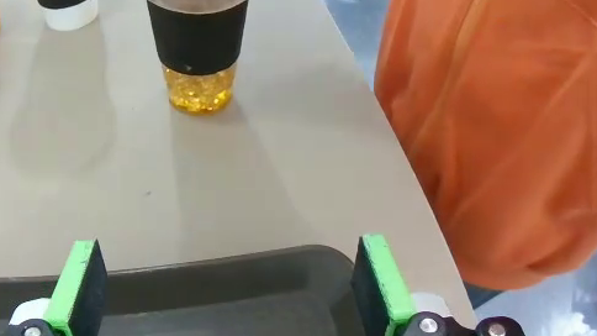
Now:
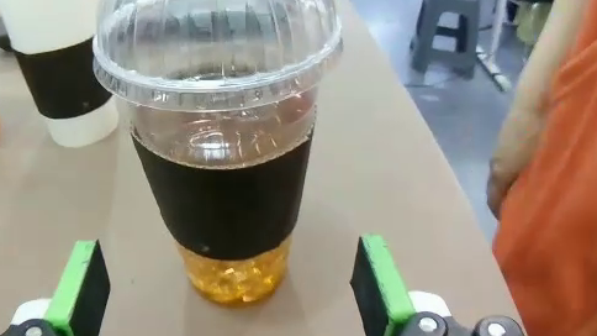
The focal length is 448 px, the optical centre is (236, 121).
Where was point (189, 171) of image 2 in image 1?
[179, 14]
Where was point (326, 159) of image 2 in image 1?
[253, 28]
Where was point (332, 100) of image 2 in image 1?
out of view
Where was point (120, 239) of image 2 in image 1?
[118, 88]
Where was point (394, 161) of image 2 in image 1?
[301, 29]
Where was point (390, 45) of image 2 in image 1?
out of view
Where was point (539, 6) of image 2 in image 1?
out of view
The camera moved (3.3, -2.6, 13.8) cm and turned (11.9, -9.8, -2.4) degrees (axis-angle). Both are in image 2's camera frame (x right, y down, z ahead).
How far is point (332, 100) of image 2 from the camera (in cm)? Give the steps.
Same point in image 1: out of view, so can't triangulate
Depth: about 37.9 cm
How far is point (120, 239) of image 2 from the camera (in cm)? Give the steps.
Same point in image 1: (118, 88)
Lens distortion: small
With the camera's turn undone = (118, 88) rotated by (-11.9, 9.8, 2.4) degrees = (196, 178)
Disparity in x = 196 - 120 = 76 px
Pixels from centre = 196 - 236 = -40 px
Depth = (focal length * move right - pixels from centre * move ahead) / disparity = (448 * 3.3 - (-40) * 13.8) / 76 = (1478.4 - (-552)) / 76 = 2030.4 / 76 = 26.7 cm
